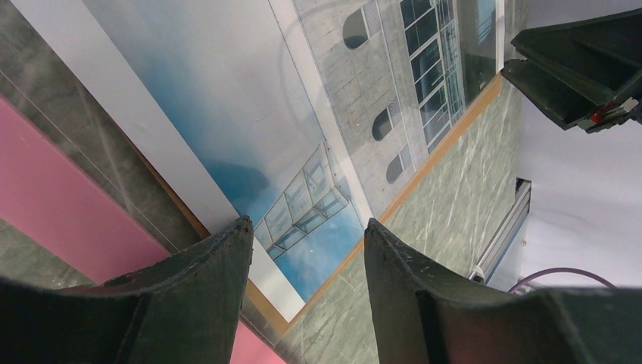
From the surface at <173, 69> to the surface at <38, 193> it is 0.06 m.
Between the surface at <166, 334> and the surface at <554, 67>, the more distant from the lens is the surface at <554, 67>.
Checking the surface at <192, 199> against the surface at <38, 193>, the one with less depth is the surface at <38, 193>.
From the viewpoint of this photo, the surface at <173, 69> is 0.12 m away.
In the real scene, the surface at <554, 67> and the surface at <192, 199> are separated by 0.26 m, point to point.
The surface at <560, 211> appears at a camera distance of 0.53 m.
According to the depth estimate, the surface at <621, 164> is 0.42 m from the camera.
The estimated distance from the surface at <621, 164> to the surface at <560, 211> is 0.13 m.
